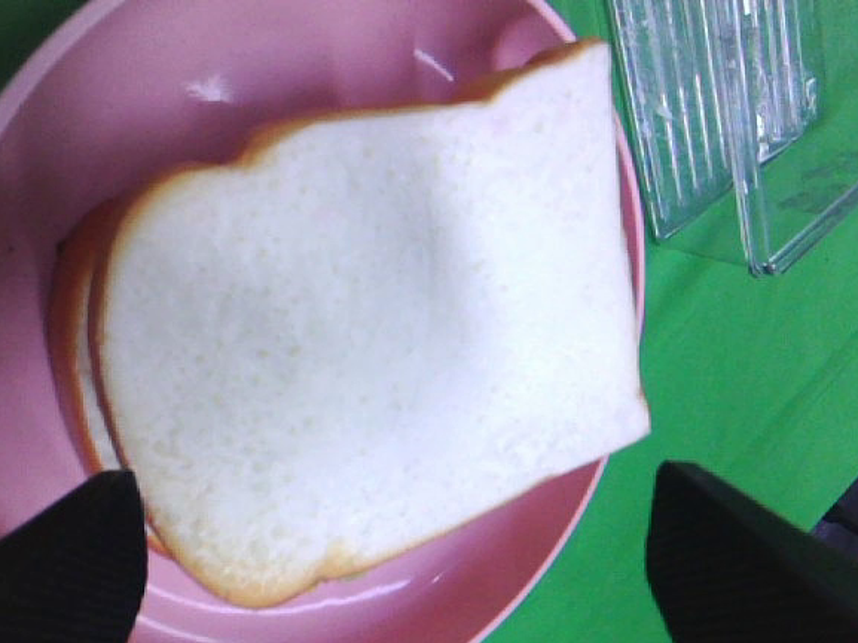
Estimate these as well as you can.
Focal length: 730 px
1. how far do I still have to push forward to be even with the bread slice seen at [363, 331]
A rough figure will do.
4 centimetres
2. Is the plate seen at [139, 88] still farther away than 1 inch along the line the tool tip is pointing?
Yes
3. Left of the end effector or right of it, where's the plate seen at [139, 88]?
Left
